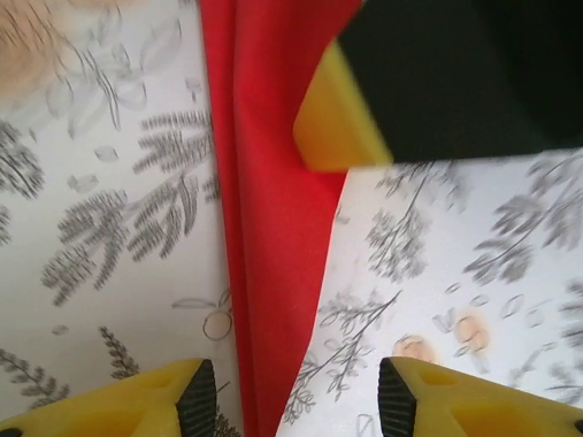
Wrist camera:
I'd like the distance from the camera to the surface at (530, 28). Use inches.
3.3 in.

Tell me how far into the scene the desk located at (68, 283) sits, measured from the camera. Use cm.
11.7 cm.

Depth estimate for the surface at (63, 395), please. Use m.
0.112 m.

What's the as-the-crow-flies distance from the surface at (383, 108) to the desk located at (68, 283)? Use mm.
92 mm.

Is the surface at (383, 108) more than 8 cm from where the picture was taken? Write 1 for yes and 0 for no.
1

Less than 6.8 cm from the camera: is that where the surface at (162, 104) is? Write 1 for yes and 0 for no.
0

